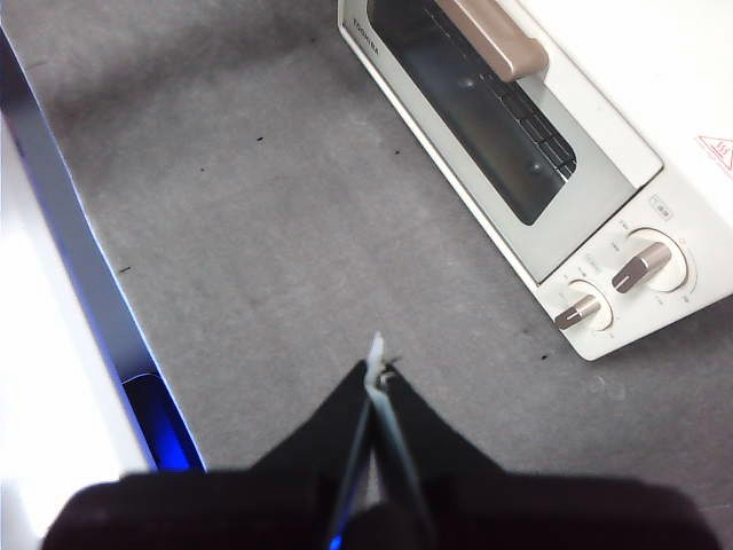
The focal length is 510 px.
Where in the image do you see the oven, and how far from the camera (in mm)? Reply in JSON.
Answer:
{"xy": [538, 150], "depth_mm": 318}

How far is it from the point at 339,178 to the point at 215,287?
139mm

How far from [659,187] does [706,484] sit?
10.33 inches

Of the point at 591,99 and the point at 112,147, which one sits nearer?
the point at 591,99

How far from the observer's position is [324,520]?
2.61 inches

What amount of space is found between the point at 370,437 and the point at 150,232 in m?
0.35

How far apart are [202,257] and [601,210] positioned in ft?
0.95

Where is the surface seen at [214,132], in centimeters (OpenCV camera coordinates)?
(-14.0, -12.3, 45.1)

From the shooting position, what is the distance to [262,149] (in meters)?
0.45

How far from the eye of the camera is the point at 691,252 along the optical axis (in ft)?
0.82

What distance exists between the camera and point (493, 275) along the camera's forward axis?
0.43 meters

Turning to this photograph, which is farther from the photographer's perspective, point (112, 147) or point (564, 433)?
point (112, 147)

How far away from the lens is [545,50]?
27.1cm

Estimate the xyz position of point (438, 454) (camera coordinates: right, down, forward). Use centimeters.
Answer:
(1.0, 3.0, 8.5)

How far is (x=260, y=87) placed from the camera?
1.554ft

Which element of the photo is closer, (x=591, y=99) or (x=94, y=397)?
(x=591, y=99)

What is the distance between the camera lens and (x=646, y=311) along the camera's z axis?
294 mm

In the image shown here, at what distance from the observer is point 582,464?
1.243 ft
